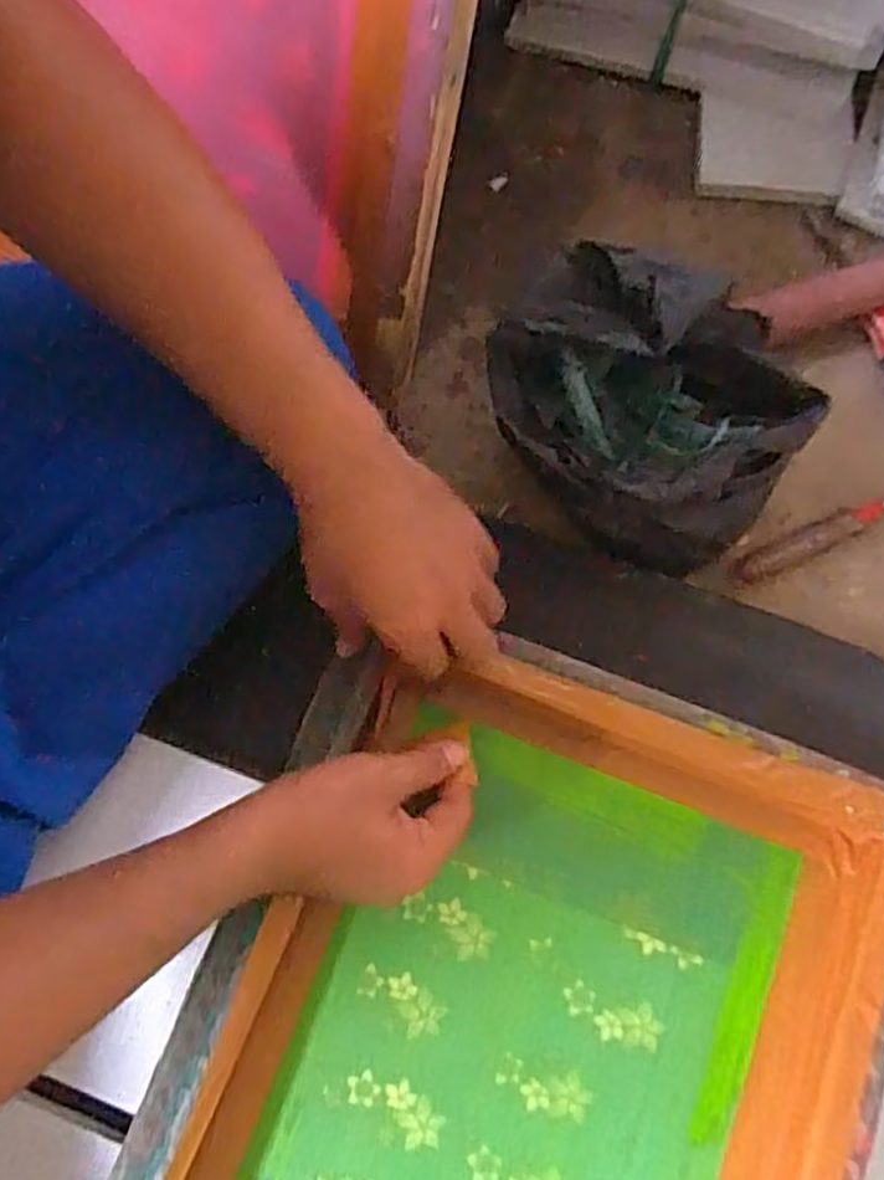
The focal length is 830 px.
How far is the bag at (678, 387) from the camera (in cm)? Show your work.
Edges: (537, 277), (753, 523)
Actual size ~ 19.5 cm
Size in the image = sqrt((753 - 537)**2 + (523 - 277)**2) = 327 px
Depth = focal length * actual size / size in the image = 830 * 19.5 / 327 = 49.5 cm
